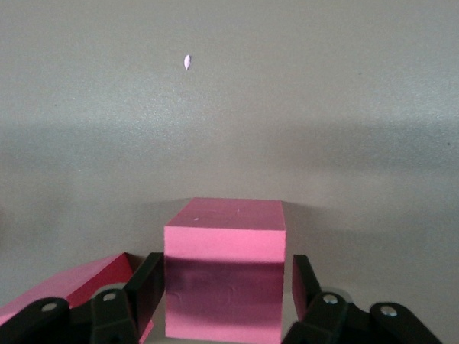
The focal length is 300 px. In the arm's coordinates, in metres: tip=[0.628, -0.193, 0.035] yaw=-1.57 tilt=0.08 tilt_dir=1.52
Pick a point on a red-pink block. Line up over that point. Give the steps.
Red-pink block: pixel (225, 271)
Going straight down, the gripper lands at: (228, 275)
Gap right in the image ≈ 0.002 m
Gap up in the image ≈ 0.011 m
Image right, in the arm's axes = (cos(yaw), sin(yaw)) = (cos(-1.57), sin(-1.57)) = (0.001, -1.000)
Image up, in the arm's axes = (-sin(yaw), cos(yaw)) = (1.000, 0.001)
Move = gap right · image right + gap up · image up = 0.002 · (0.001, -1.000) + 0.011 · (1.000, 0.001) = (0.011, -0.002) m
Target = tip + move = (0.628, -0.193) + (0.011, -0.002) = (0.639, -0.195) m
Distance to move = √(0.011² + (-0.002)²) = 0.011 m
Lined up to begin with (within 0.02 m)? 0.011 < 0.02, so yes
